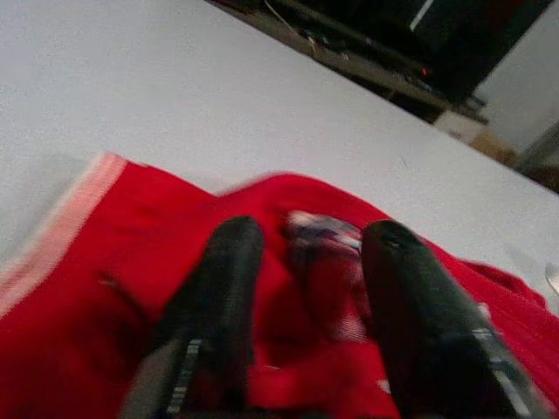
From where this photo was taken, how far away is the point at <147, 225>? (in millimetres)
159 mm

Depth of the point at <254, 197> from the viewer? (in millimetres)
184 mm

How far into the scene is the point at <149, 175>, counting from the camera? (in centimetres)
18 cm

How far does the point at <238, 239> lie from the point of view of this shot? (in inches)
3 in

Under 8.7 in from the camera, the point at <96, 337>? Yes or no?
yes

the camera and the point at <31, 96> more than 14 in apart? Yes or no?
no

